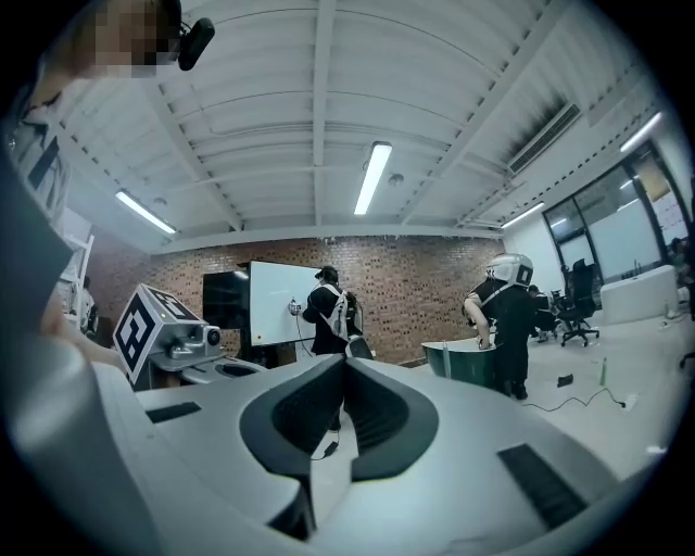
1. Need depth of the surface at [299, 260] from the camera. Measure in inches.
I'd say 104.0 in.
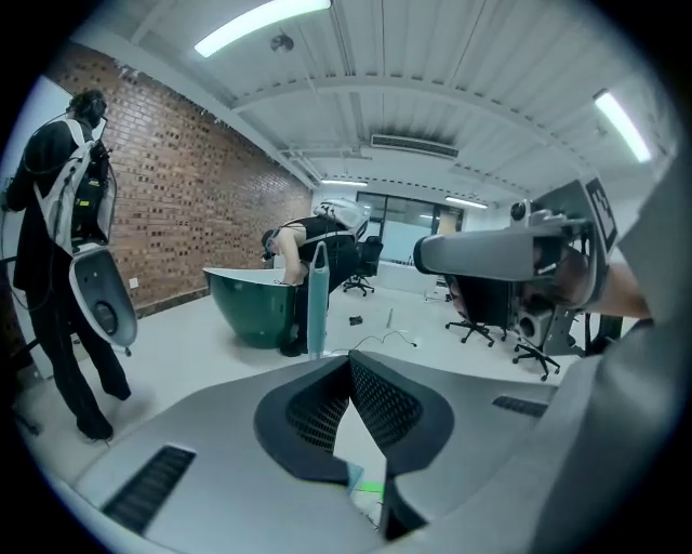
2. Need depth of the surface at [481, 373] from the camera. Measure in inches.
I'd say 42.5 in.
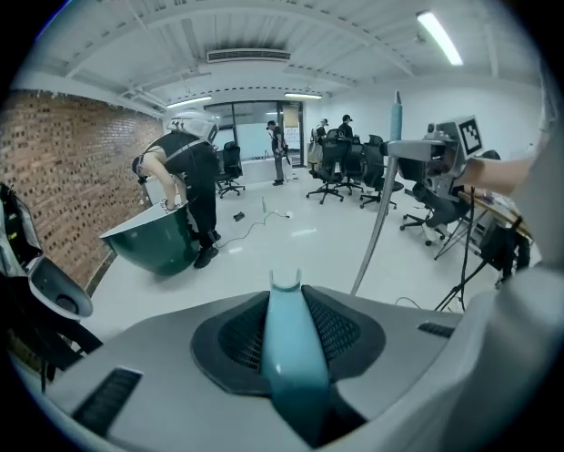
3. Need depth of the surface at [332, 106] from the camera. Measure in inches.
I'd say 140.4 in.
